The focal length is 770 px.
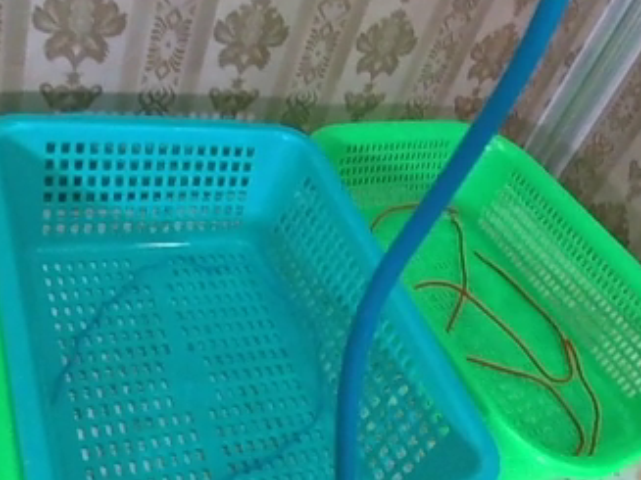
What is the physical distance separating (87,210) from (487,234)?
41.0 cm

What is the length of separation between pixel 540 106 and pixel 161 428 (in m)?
0.595

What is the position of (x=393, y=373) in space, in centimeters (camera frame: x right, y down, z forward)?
(5.0, 9.1, 52.1)

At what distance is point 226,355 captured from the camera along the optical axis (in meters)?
0.577

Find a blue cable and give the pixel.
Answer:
[434, 194]

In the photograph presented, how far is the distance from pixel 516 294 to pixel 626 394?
0.458 ft

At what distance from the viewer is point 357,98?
2.461 ft

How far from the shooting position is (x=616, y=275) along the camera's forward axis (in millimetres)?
691

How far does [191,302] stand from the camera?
0.605m

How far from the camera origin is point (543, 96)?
0.880 m

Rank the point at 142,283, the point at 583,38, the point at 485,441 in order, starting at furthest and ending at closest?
the point at 583,38 > the point at 142,283 > the point at 485,441

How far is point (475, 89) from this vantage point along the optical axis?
0.816 meters

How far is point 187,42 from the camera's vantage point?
62.0cm

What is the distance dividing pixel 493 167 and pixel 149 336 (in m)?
0.402

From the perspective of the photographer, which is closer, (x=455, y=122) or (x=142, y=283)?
(x=142, y=283)

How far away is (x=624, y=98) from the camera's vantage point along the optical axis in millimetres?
849

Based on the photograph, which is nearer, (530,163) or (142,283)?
(142,283)

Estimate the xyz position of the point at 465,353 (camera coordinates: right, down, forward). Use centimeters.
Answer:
(12.7, 10.0, 66.6)
